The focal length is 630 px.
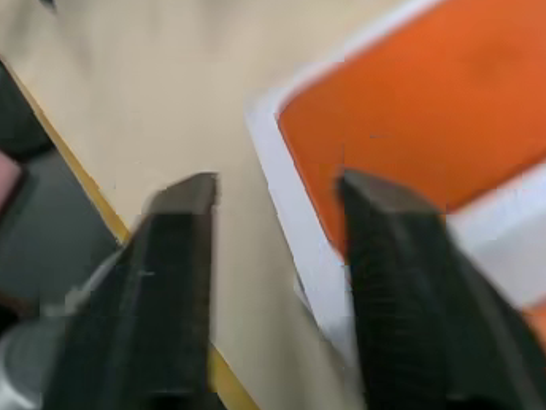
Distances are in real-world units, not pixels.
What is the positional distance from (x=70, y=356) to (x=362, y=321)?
41 mm

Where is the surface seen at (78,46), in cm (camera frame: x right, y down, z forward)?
(-10.6, -8.6, 32.7)

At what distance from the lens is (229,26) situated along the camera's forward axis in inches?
10.54

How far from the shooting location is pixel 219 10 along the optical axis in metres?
0.28

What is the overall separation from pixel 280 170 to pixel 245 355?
0.07 m

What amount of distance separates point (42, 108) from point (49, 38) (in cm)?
4.9

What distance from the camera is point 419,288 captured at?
2.77 inches

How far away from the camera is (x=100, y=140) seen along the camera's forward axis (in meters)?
0.29

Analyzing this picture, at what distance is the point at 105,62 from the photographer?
308mm

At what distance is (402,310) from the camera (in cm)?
7.3

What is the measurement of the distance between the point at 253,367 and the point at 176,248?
0.13m

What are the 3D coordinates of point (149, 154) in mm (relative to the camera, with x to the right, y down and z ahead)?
(-53, -22, 267)

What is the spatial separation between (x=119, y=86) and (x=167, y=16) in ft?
0.14

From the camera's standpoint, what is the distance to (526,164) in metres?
0.12

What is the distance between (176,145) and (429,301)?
0.20 meters

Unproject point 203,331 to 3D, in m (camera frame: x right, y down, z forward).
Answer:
(-0.007, 0.013, 0.068)

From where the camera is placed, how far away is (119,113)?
28.8 cm

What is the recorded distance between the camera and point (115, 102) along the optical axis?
0.962ft
